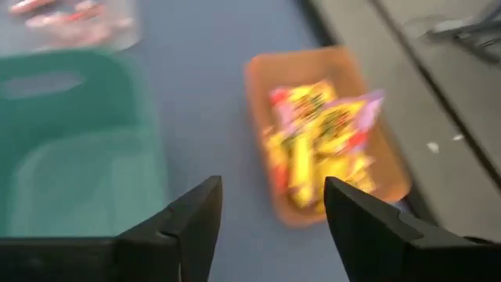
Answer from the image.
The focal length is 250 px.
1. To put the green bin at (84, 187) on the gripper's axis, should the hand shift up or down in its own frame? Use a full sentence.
To aim directly at the green bin at (84, 187), the end effector must shift, in its own frame, down.
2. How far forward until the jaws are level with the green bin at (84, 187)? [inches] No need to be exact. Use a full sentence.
The fingertips would draw even with the green bin at (84, 187) after a forward move of 5 in.
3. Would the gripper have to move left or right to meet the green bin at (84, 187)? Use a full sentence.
Relative to the gripper, the green bin at (84, 187) is on the left.
